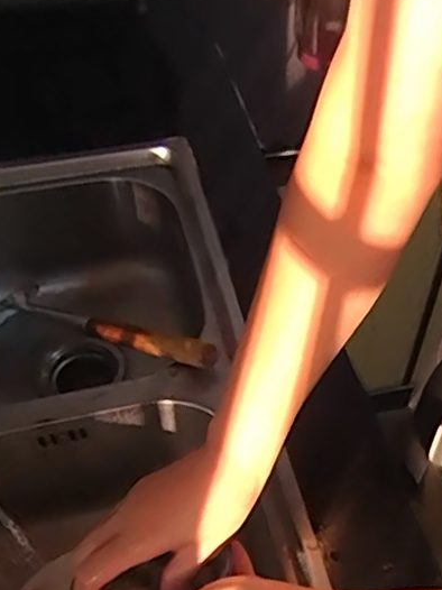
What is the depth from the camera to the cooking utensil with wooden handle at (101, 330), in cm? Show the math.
Opposite edges: (11, 305), (217, 358)
True size across the view ≈ 22.3 cm
Size in the image = sqrt((217 - 11)^2 + (358 - 305)^2) = 213 px
Focal length ≈ 680 px
Distance = focal length * true size / size in the image = 680 * 22.3 / 213 = 71.2 cm
